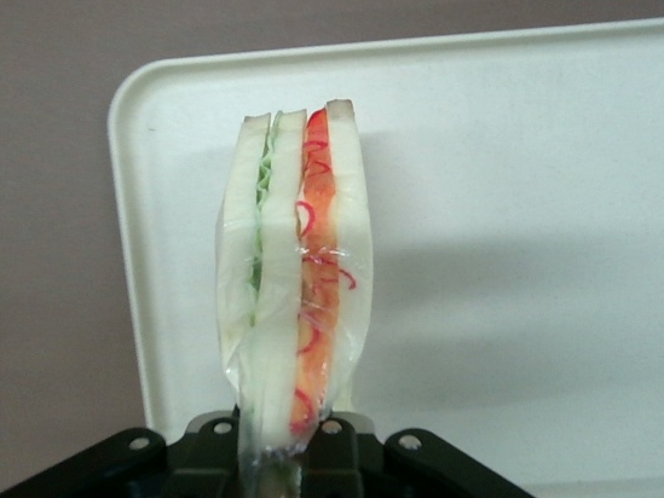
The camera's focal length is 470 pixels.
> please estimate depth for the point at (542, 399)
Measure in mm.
Roughly 268 millimetres from the viewpoint.
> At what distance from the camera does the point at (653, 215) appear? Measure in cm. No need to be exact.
Somewhere near 25 centimetres.
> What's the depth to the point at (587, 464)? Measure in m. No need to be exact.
Looks like 0.27 metres.
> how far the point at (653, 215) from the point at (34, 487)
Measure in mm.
~292 millimetres
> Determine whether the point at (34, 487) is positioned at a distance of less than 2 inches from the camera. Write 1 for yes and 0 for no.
0
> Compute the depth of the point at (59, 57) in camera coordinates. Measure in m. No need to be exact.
Somewhere near 0.24 metres.
